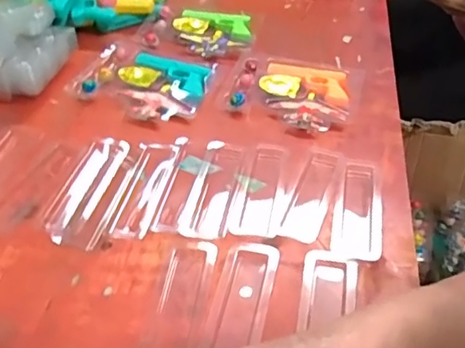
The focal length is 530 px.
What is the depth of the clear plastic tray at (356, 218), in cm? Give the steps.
Edges: (363, 163), (354, 261)
Real size ≈ 10.2 cm
Size in pixels = √((363 − 354)² + (261 − 163)²) = 98 px
Depth = focal length × real size ÷ size in pixels = 530 × 10.2 ÷ 98 = 55.2 cm
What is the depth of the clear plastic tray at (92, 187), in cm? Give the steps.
Edges: (121, 139), (68, 245)
Real size ≈ 12.2 cm
Size in pixels = √((121 − 68)² + (245 − 139)²) = 119 px
Depth = focal length × real size ÷ size in pixels = 530 × 12.2 ÷ 119 = 54.3 cm
